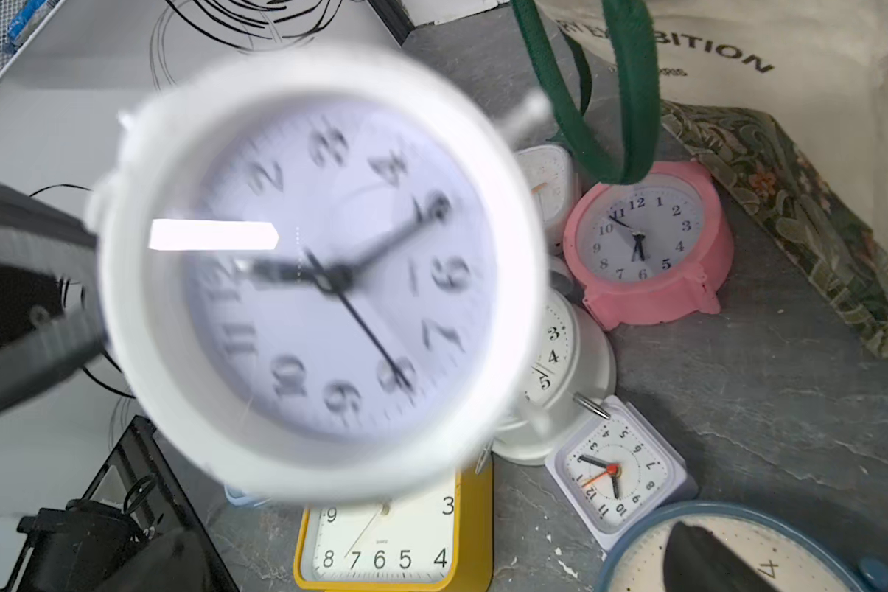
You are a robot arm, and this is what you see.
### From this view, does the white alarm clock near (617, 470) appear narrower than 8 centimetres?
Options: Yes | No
Yes

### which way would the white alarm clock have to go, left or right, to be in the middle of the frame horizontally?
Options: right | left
left

